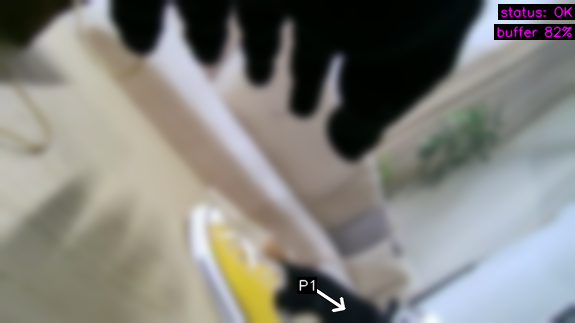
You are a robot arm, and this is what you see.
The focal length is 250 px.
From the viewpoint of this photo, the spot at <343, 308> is 11.8 inches away.
